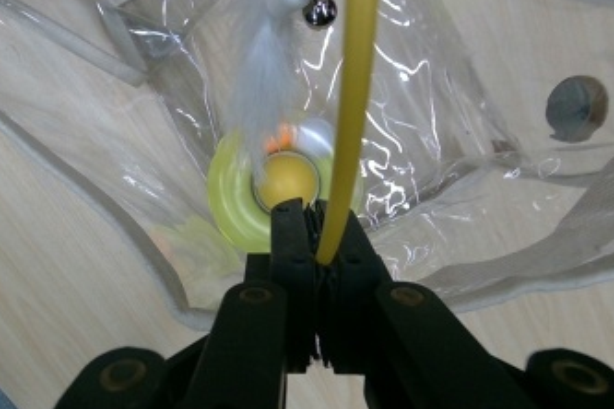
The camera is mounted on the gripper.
| the round grey snap located at (576, 105)_width (cm) | 4.8 |
| measured depth of the round grey snap located at (576, 105) (cm) | 30.5 |
